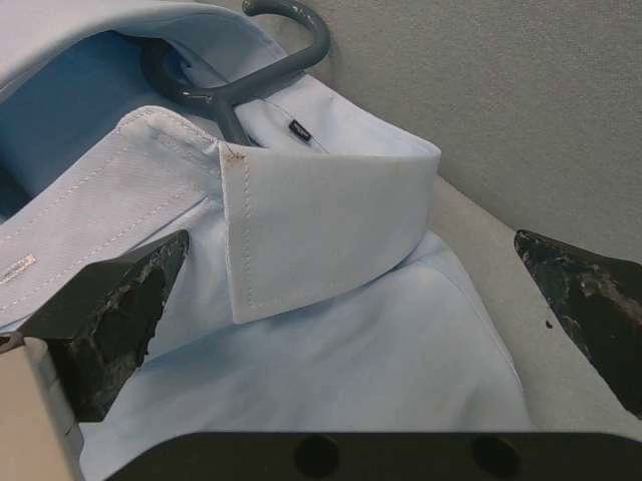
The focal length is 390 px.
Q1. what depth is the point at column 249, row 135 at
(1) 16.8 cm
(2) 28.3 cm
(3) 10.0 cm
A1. 1

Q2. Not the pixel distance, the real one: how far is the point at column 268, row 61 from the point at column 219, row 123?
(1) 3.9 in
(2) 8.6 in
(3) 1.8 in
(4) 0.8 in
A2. 3

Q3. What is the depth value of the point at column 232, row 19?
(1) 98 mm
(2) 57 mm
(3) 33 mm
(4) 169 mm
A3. 4

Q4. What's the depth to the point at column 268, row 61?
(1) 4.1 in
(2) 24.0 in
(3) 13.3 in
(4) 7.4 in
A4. 4

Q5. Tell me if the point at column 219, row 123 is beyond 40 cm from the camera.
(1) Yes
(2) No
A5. 2

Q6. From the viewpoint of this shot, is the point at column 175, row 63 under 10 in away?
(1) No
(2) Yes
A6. 2

